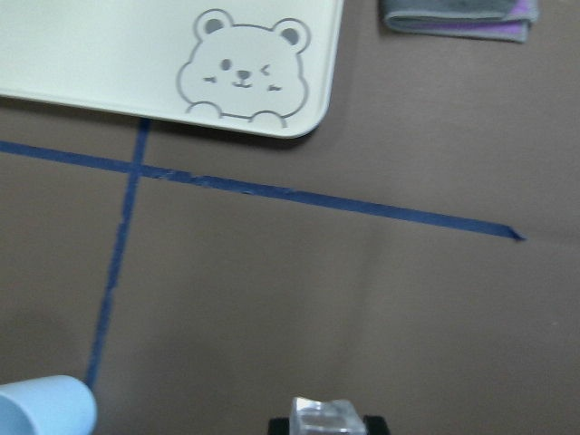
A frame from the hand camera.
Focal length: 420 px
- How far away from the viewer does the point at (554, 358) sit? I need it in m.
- 0.320 meters
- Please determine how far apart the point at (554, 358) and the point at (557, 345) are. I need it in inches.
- 0.4 inches
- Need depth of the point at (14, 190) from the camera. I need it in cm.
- 36.2 centimeters
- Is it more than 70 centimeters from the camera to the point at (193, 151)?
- no
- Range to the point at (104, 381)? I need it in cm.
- 33.7 centimeters
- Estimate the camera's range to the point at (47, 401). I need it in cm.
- 28.0 centimeters
